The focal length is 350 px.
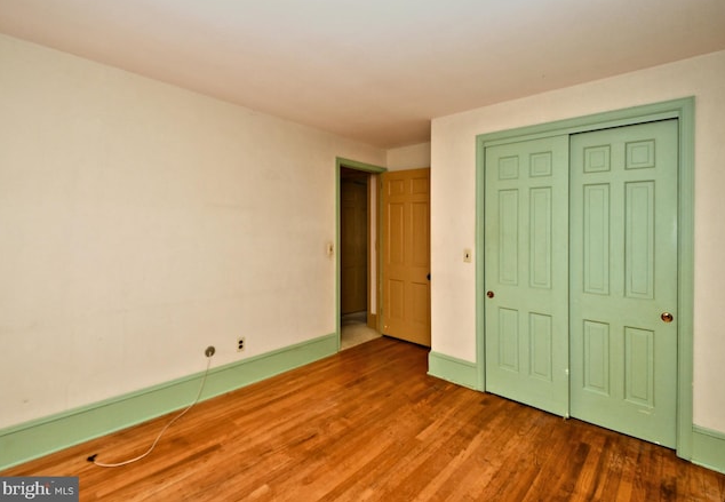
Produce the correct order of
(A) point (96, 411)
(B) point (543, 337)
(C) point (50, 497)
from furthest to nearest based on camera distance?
(B) point (543, 337) > (A) point (96, 411) > (C) point (50, 497)

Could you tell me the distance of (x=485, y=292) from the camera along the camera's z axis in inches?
123

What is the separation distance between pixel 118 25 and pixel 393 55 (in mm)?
1533

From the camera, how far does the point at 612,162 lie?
2.48 m

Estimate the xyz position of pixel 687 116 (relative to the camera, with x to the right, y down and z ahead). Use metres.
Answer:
(2.01, -0.83, 2.16)

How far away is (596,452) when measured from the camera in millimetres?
2246

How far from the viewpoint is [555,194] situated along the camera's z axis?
2.70m

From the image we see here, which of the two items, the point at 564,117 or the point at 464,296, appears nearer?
the point at 564,117

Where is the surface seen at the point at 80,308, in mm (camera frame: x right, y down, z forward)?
(-1848, 375, 2288)

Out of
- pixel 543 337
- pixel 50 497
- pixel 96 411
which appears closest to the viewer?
pixel 50 497

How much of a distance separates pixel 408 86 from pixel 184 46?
1504 millimetres

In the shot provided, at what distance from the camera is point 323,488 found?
1918mm

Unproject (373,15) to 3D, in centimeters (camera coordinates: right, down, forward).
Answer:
(5, -118, 175)

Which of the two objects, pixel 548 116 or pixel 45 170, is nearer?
pixel 45 170

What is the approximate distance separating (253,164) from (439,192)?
1768 millimetres

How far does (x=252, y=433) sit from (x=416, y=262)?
8.60 feet

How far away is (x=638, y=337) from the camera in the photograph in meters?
2.41

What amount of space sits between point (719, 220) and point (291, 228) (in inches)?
127

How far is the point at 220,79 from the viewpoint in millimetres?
2529

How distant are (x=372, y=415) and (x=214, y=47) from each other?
2.72 meters

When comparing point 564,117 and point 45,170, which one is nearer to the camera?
point 45,170

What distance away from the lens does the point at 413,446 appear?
229cm

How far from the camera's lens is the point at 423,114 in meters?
3.26
